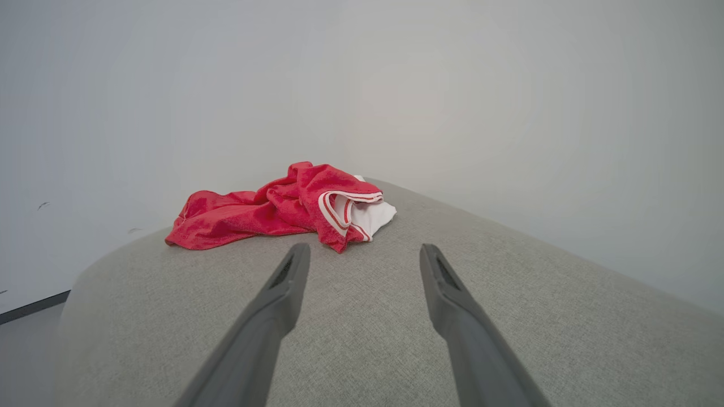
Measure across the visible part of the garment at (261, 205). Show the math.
Physical size ≈ 31.7 cm
Edge pixels: (185, 204), (394, 208)
Size in the image = √((394 − 185)² + (208 − 204)²) = 209 px
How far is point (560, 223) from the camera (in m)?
0.490
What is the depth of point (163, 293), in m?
0.284
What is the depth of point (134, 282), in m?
0.303
